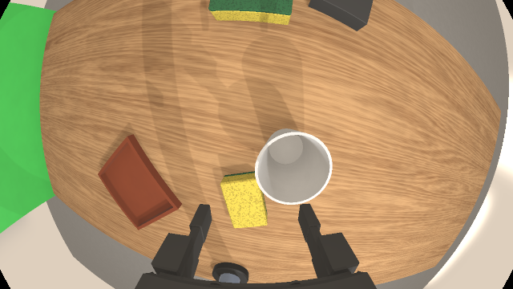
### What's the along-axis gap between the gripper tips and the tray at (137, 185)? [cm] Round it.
16 centimeters or so.

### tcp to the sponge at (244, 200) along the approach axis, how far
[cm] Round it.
About 12 centimeters.

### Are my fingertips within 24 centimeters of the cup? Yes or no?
yes

